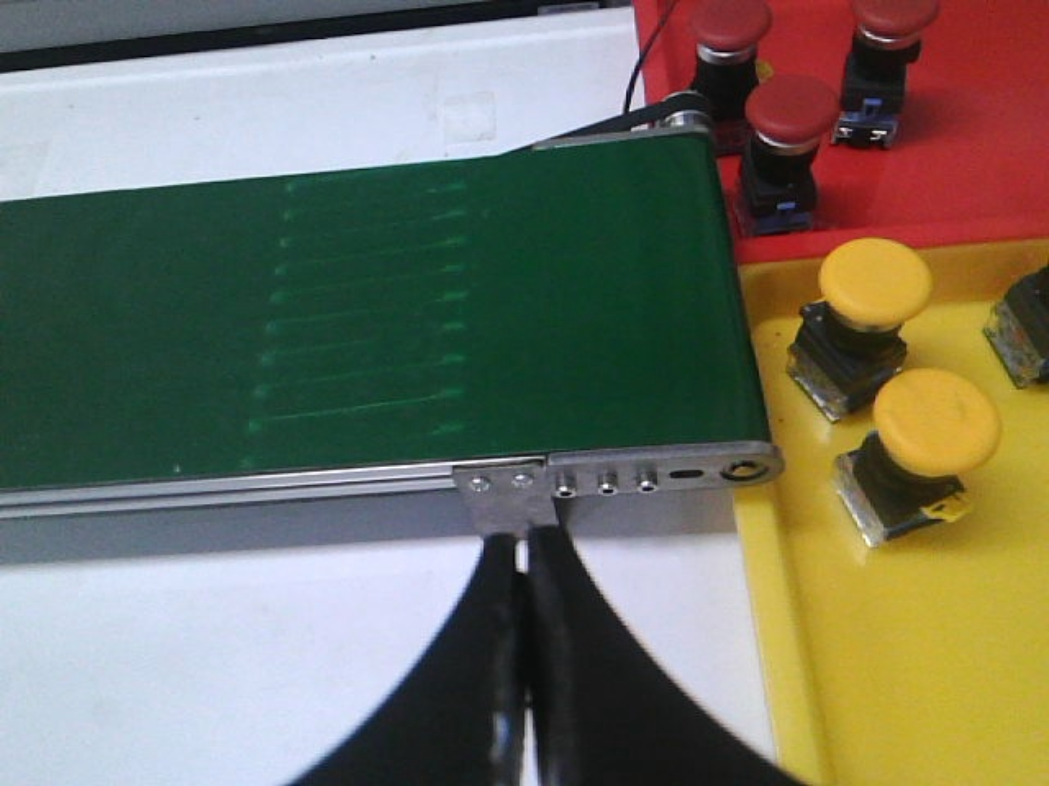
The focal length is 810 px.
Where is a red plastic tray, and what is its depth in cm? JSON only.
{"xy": [962, 179], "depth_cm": 40.6}
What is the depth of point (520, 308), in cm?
31.4
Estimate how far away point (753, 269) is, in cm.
35.9
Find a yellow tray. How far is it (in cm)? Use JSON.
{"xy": [905, 647], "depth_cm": 29.9}
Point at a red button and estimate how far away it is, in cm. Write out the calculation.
Location: (726, 25)
Endpoints: (692, 26), (769, 26)
Apparent size = 769 - 692 = 77 px
Actual size: about 3.4 cm
Distance = focal length * actual size / apparent size = 810 * 3.4 / 77 = 35.8 cm
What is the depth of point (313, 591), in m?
0.34
